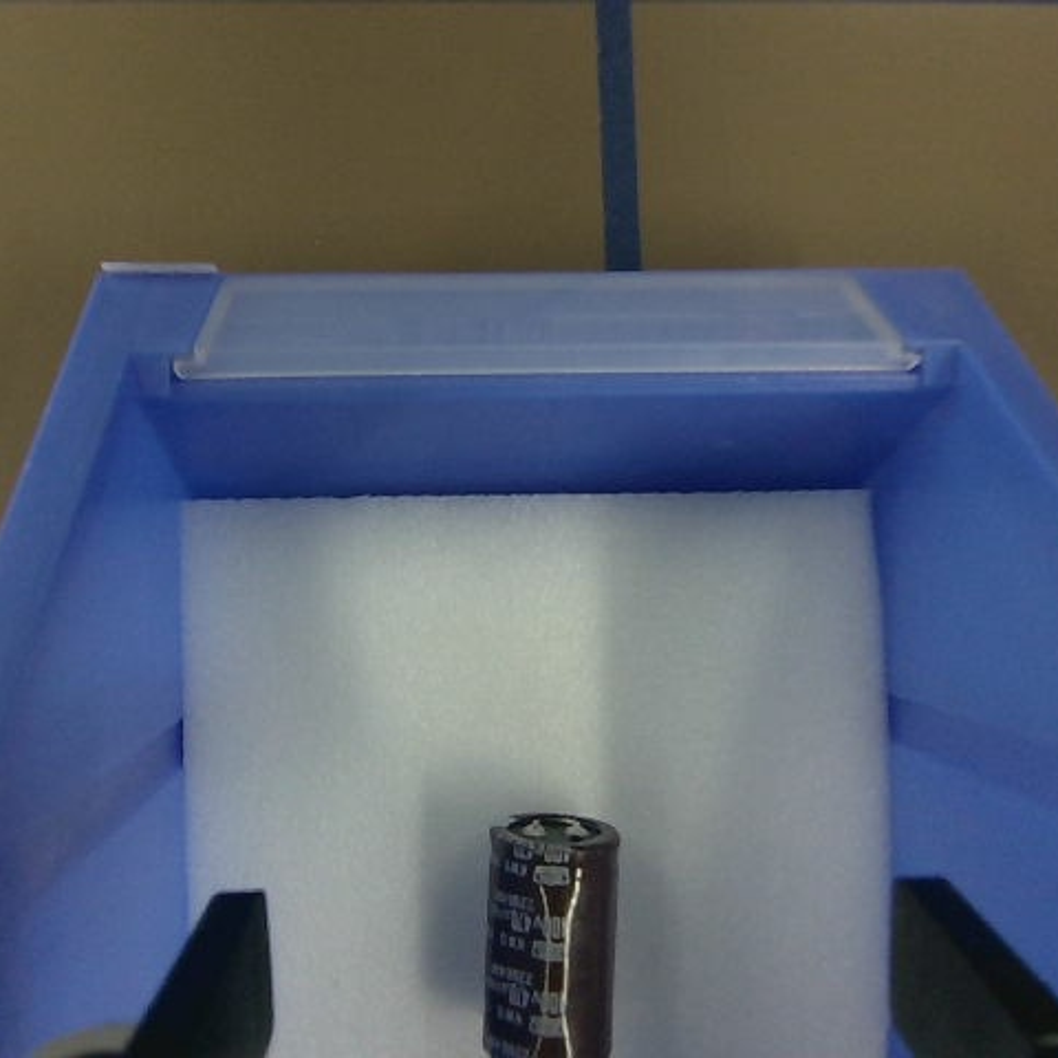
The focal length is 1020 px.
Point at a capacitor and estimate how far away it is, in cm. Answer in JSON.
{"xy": [552, 887], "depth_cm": 22.4}
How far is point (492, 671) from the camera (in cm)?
26.0
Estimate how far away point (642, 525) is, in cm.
26.2
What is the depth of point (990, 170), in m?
0.279
